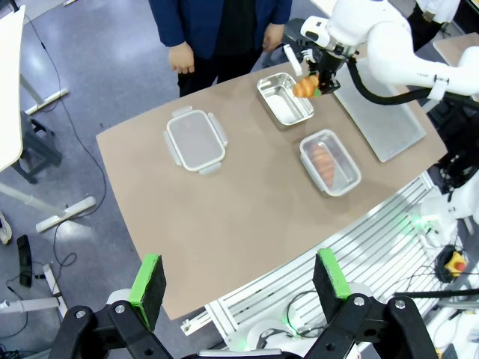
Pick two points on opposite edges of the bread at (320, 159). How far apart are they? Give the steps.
Physical size ≈ 11.9 cm
Edges: (312, 146), (333, 178)
Apparent size = √((333 − 312)² + (178 − 146)²) = 38 px
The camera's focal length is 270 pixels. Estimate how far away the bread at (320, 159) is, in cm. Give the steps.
Distance = focal length × physical size ÷ apparent size = 270 × 11.9 ÷ 38 = 84.6 cm
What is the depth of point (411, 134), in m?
0.891
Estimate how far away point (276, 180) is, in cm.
78.1
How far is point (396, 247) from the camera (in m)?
0.893
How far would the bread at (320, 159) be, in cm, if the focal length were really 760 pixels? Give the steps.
Distance = focal length × physical size ÷ apparent size = 760 × 11.9 ÷ 38 = 238.0 cm
